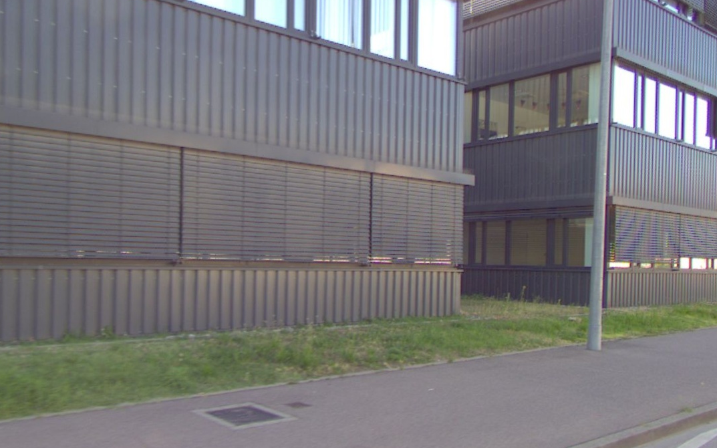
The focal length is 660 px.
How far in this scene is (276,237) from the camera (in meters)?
10.1

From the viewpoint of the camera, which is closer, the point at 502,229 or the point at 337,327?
the point at 337,327

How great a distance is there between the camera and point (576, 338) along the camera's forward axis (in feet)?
40.0

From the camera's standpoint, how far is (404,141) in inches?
488

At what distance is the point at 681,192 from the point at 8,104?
61.0 ft

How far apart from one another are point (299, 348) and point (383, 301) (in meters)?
3.73

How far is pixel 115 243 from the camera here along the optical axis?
27.1 ft

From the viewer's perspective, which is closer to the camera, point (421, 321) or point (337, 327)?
point (337, 327)

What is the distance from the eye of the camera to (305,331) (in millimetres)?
9559

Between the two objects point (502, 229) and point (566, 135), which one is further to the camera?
point (502, 229)

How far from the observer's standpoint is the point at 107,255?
26.9 ft

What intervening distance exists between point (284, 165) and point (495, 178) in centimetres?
1115

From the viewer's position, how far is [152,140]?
8.62m

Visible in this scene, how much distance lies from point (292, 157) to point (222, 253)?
6.20 feet

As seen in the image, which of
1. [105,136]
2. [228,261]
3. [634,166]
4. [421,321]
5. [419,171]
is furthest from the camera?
[634,166]

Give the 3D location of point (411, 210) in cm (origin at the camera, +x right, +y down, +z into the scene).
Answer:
(92, -23, 1236)

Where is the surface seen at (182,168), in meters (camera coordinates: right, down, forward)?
(-2.46, -0.75, 9.11)

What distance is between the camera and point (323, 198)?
10833mm

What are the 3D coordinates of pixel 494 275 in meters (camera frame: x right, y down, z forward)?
(3.89, 1.47, 20.11)

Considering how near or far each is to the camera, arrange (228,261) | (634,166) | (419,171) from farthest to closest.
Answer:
(634,166) > (419,171) > (228,261)

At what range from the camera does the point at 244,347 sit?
8152mm

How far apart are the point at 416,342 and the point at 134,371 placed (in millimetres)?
4433

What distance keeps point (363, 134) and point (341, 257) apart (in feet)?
6.93
